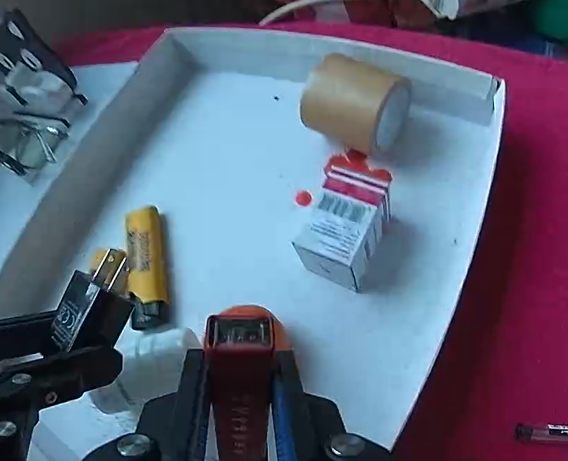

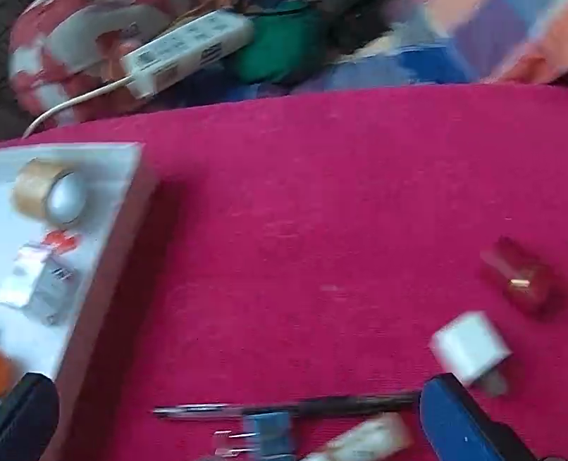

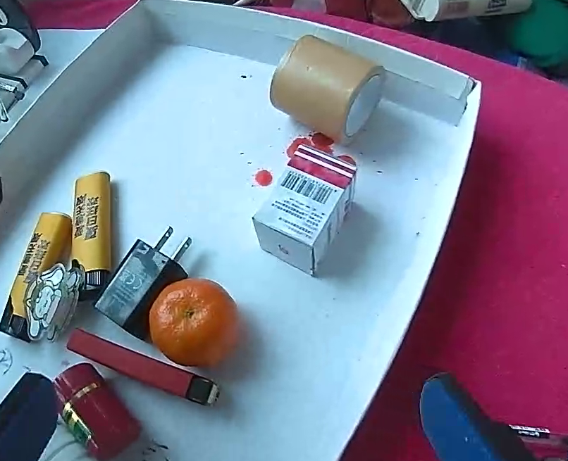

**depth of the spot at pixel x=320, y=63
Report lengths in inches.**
8.7

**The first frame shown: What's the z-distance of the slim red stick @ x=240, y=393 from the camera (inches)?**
4.5

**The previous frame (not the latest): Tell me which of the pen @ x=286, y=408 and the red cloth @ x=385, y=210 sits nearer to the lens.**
pen

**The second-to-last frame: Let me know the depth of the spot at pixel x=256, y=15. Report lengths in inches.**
16.5

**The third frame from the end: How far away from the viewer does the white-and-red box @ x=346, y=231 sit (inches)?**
8.0

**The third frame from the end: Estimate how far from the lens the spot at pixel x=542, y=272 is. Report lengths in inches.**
7.9

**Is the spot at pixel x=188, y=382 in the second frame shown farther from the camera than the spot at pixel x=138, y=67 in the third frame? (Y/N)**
N

